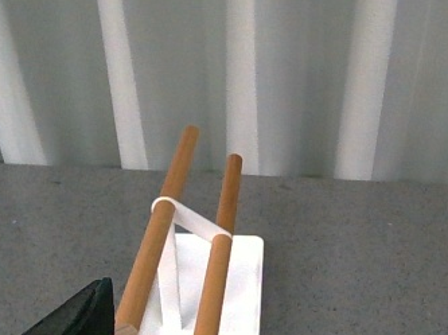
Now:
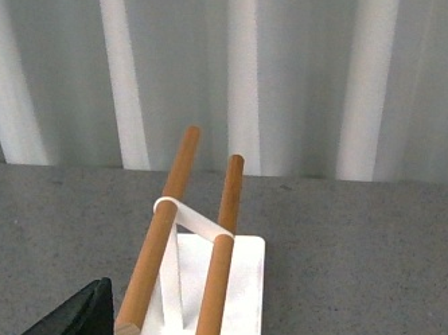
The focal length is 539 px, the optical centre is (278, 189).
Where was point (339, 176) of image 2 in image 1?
[338, 176]
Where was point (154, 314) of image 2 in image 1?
[152, 314]
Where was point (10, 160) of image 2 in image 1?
[8, 160]
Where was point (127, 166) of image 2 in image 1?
[125, 165]
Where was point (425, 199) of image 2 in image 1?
[424, 198]
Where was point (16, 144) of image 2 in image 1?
[14, 144]
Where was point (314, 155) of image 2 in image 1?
[312, 154]
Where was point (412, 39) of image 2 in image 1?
[410, 38]
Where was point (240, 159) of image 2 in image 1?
[238, 158]
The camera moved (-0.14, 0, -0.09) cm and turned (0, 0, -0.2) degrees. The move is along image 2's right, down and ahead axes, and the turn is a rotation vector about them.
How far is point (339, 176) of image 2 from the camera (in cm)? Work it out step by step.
Match in image 1: (338, 176)
Lens distortion: small
Corrected for the turn = (338, 176) rotated by (0, 0, 0.2) degrees = (338, 176)
Parallax in x = 338 - 339 = -1 px, too small to triangulate
Estimated depth ≈ 70.9 cm
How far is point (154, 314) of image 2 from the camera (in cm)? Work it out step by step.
Match in image 1: (152, 314)
Lens distortion: small
Corrected for the turn = (152, 314) rotated by (0, 0, 0.2) degrees = (152, 314)
Parallax in x = 152 - 154 = -2 px, too small to triangulate
Estimated depth ≈ 47.1 cm
